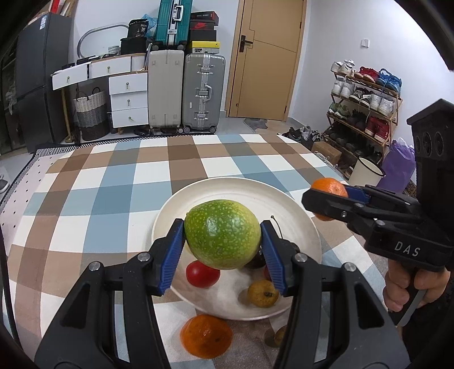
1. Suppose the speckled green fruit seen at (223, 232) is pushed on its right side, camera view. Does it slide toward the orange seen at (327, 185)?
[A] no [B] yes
[A] no
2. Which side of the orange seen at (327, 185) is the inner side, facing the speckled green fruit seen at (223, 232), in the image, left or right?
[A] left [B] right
[A] left
